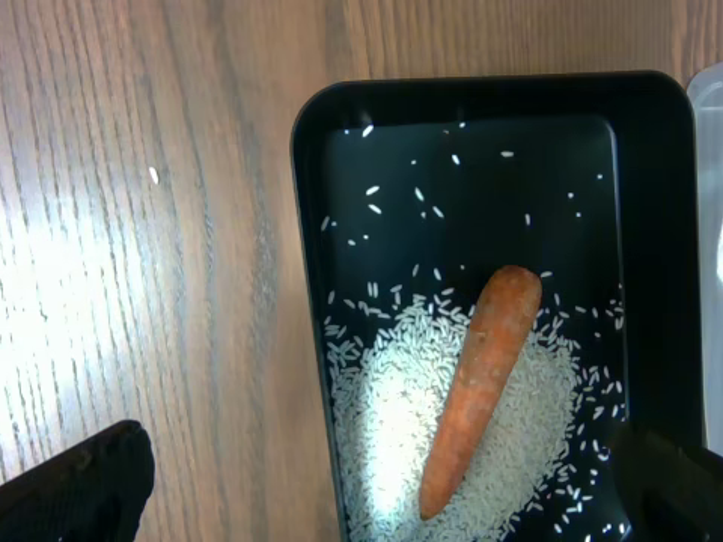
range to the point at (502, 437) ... 256 millimetres.
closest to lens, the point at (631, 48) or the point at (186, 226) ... The point at (186, 226).
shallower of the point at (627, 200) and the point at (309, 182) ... The point at (309, 182).
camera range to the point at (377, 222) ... 231 millimetres.
